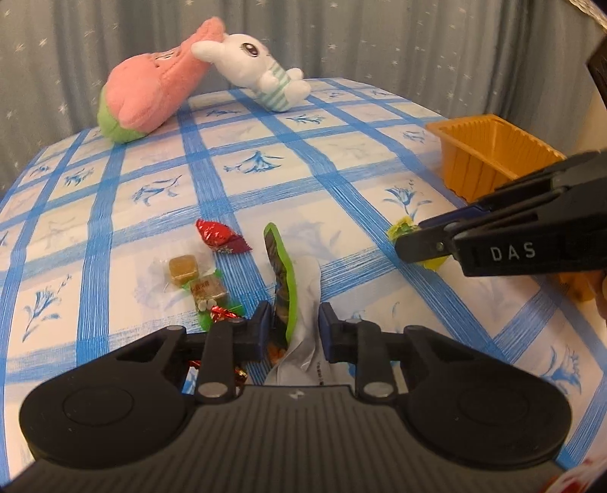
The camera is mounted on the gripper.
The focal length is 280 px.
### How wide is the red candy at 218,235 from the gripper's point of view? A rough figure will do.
2 cm

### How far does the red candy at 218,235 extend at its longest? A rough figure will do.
4 cm

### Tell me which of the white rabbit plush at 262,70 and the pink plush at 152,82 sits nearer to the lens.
the pink plush

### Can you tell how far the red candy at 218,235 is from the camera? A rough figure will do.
19 cm

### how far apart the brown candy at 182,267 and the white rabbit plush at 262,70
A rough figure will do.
32 cm

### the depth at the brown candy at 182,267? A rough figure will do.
18 cm

